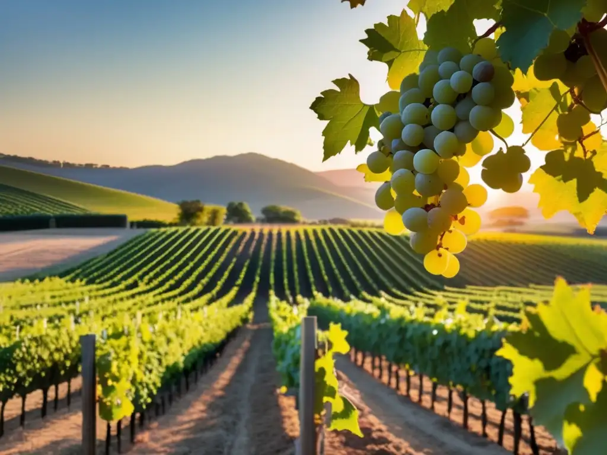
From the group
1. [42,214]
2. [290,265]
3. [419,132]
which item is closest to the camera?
[419,132]

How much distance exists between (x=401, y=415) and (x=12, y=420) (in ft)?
14.2

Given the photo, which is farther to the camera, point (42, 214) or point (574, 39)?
point (42, 214)

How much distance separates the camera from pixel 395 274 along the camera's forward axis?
1065 inches

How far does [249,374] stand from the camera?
27.2 ft

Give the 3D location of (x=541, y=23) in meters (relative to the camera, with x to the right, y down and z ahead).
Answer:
(0.16, -0.13, 0.35)

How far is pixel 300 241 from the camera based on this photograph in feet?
112

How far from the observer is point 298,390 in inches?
171

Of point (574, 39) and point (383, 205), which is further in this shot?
point (383, 205)

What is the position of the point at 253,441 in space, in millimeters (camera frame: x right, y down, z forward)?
(-440, 1881, 4621)

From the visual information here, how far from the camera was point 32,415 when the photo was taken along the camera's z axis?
6.22 m

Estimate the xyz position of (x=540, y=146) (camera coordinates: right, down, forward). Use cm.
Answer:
(25, -9, 57)

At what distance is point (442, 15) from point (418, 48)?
0.29ft

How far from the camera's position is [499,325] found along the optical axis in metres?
5.73

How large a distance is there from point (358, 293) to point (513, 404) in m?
20.1

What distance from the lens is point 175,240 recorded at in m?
26.0

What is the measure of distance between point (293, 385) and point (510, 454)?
1.92 metres

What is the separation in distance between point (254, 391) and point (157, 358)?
1.38 meters

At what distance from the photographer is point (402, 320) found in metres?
6.82

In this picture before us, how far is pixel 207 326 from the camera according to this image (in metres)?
9.46

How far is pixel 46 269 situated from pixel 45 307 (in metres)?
2.35

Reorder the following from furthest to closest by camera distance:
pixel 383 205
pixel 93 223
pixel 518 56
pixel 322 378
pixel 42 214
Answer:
pixel 93 223
pixel 42 214
pixel 322 378
pixel 383 205
pixel 518 56

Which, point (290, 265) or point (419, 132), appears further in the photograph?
point (290, 265)
